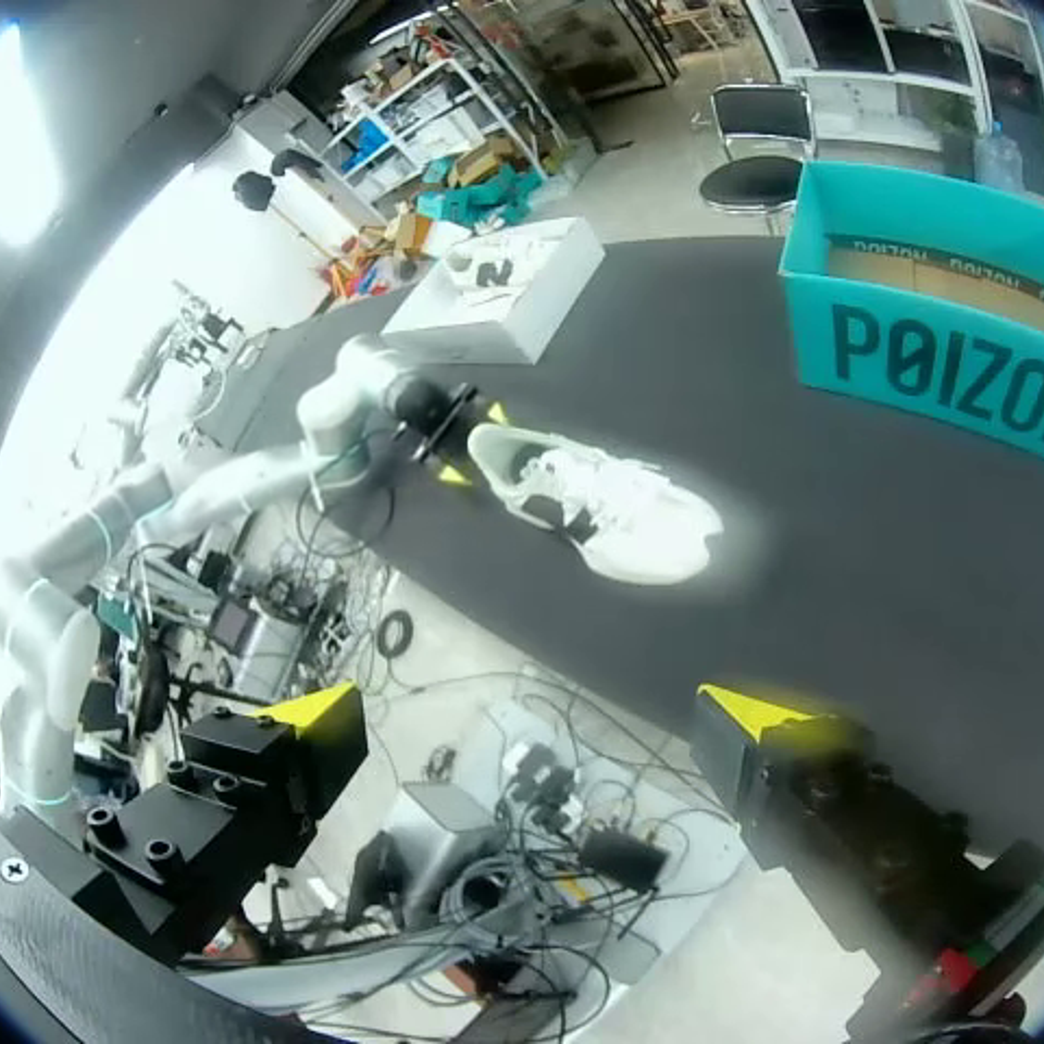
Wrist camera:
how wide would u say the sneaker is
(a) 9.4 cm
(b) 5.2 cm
(a) 9.4 cm
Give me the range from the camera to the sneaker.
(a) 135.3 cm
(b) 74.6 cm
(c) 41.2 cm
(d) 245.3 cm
(c) 41.2 cm
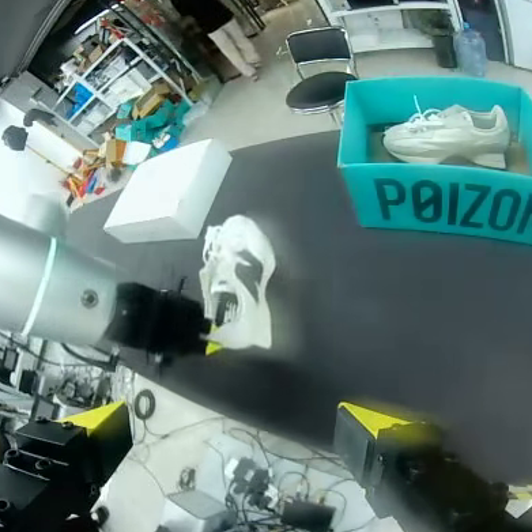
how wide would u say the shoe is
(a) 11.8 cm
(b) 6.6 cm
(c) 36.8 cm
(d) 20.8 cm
(a) 11.8 cm
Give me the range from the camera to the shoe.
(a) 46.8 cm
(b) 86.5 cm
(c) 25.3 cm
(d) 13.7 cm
(a) 46.8 cm
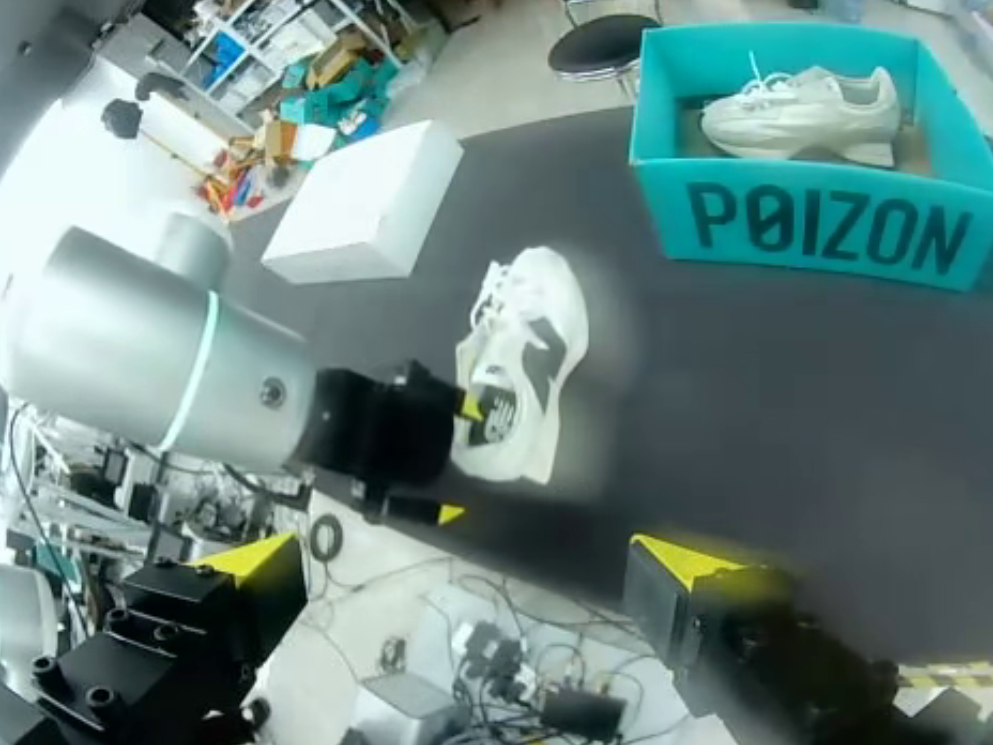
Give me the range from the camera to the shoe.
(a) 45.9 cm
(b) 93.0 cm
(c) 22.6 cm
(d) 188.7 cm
(a) 45.9 cm
